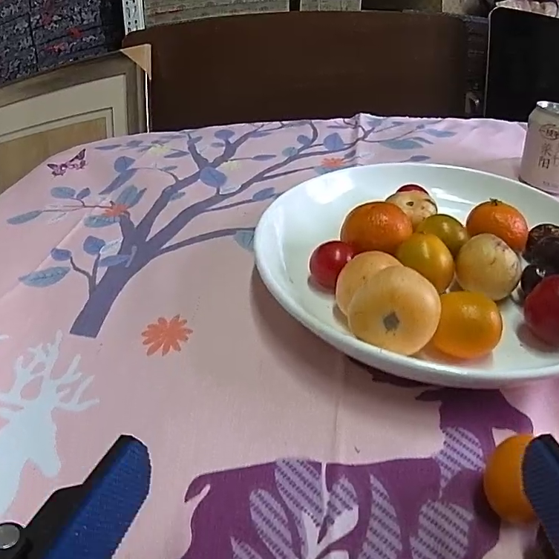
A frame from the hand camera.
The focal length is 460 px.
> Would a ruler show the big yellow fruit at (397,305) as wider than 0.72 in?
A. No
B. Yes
B
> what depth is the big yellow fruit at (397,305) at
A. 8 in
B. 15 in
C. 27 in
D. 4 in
A
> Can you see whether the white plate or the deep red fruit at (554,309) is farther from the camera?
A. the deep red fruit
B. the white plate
B
